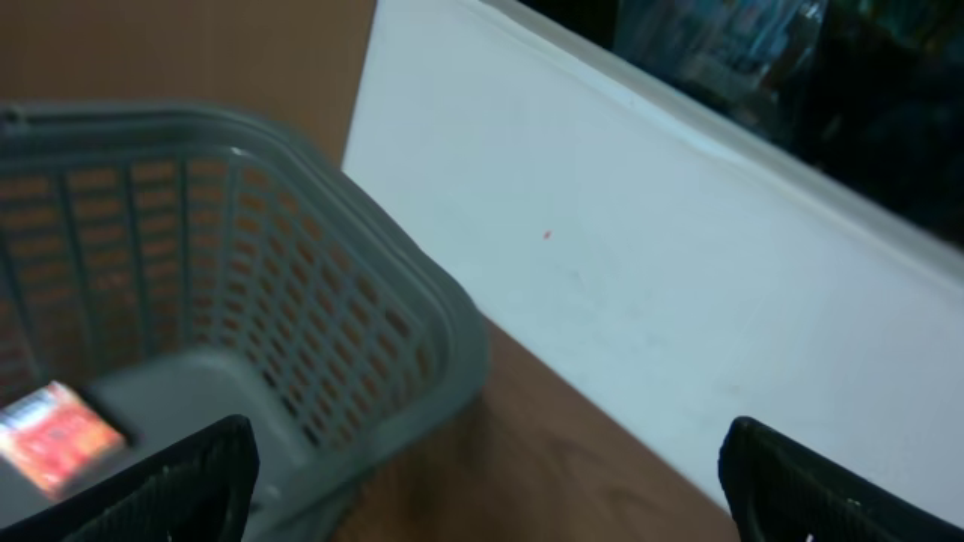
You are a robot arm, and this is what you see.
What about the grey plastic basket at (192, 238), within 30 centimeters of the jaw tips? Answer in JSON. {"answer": false}
